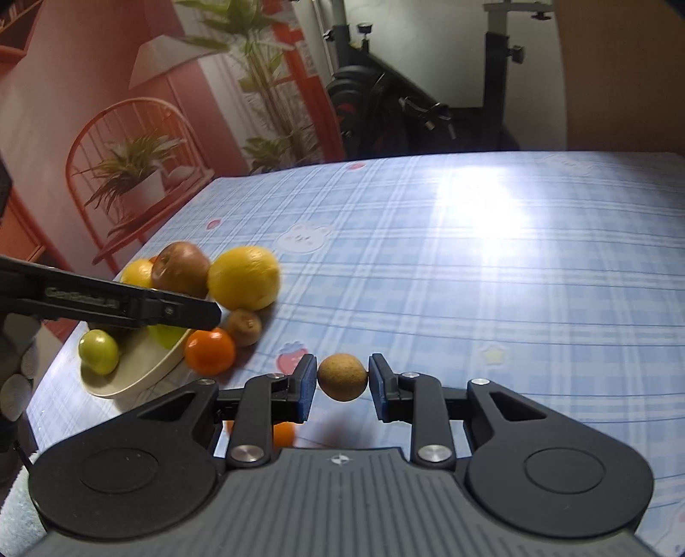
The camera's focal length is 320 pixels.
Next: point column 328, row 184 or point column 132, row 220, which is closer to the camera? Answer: Point column 328, row 184
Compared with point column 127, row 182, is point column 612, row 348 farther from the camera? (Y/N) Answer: N
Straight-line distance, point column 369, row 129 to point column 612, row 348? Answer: ~116.1 centimetres
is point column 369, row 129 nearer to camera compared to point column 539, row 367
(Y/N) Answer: N
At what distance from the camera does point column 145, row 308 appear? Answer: ~14.2 centimetres
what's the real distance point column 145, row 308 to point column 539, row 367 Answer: ~22.3 centimetres
